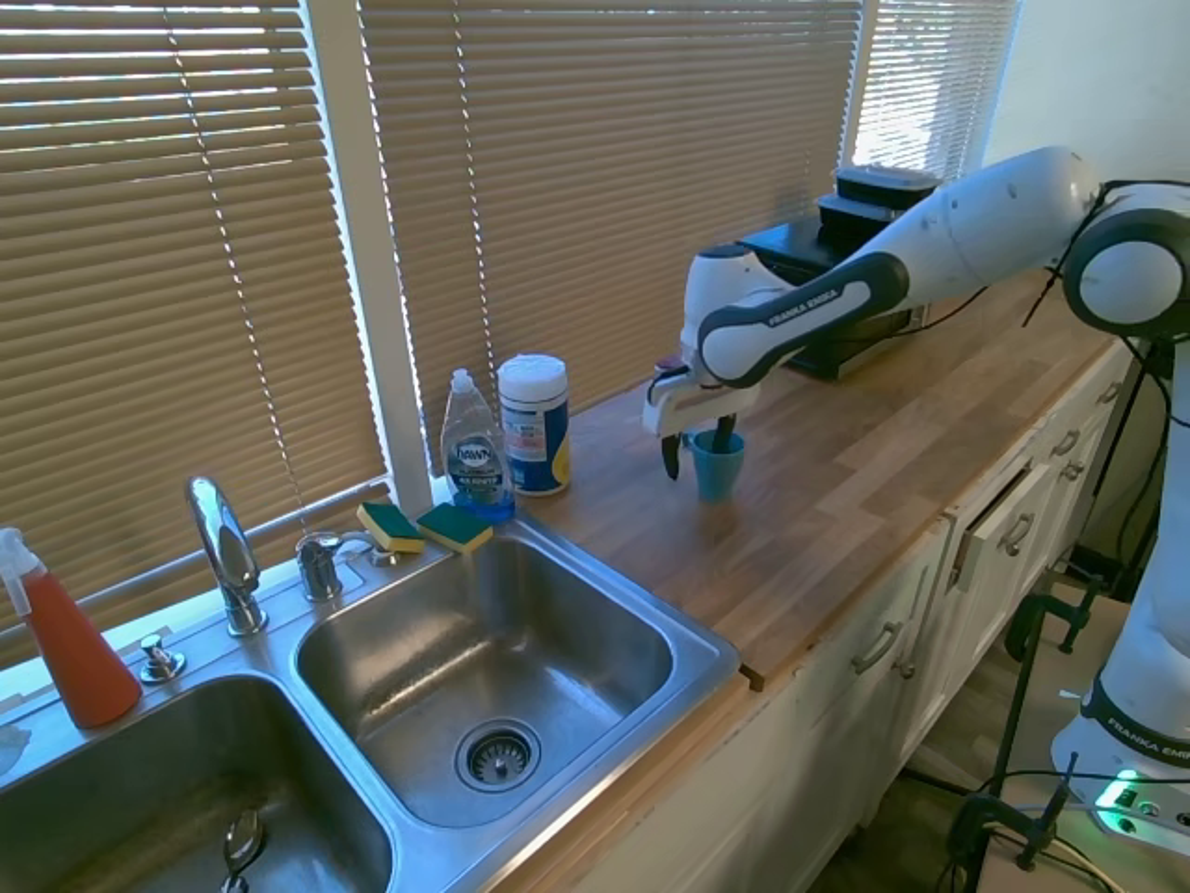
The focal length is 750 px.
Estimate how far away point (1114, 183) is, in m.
0.717
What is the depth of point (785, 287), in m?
0.928
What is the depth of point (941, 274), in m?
0.742
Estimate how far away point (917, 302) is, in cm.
76.9
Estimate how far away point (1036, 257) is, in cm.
70.4
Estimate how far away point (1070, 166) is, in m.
0.662
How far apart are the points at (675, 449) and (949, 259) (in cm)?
46.0
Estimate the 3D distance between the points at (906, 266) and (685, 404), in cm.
36.8
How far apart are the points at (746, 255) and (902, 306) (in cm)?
22.9
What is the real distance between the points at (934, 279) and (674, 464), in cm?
45.9
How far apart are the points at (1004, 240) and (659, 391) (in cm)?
44.8
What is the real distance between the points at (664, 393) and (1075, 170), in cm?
50.9
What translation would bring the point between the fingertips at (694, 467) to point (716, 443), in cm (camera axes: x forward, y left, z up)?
0.2, -3.5, 3.7
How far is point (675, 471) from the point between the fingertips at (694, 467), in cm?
5.2
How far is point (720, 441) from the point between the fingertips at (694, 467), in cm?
5.6
